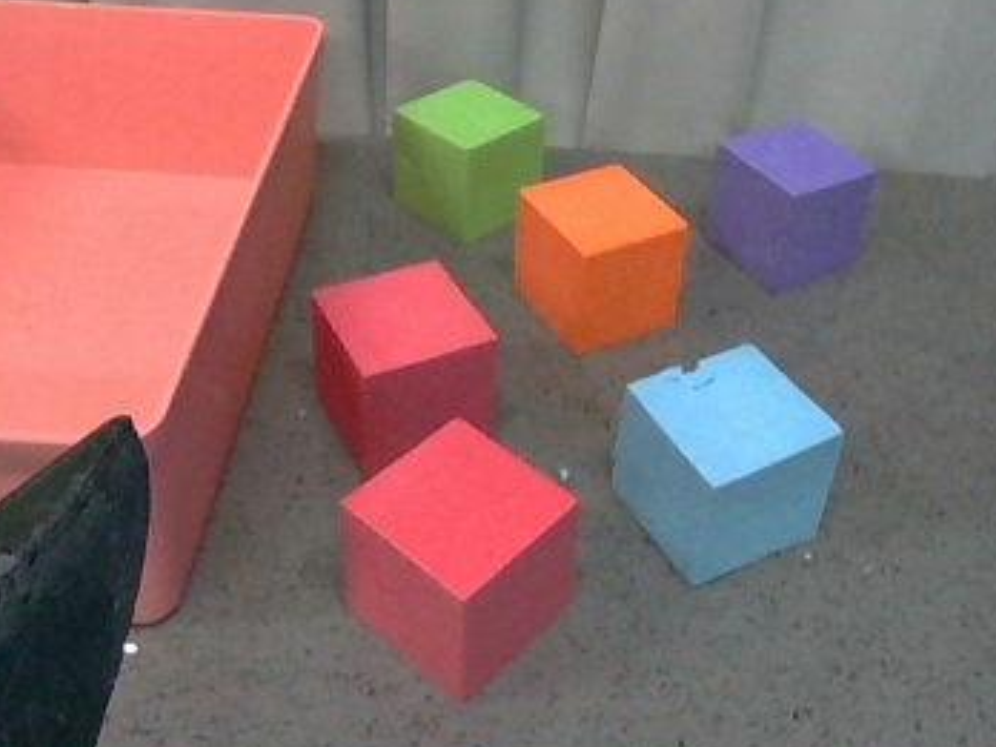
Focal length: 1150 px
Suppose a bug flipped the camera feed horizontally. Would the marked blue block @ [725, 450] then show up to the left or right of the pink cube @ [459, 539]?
left

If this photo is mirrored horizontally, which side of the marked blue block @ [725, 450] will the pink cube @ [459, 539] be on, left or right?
right

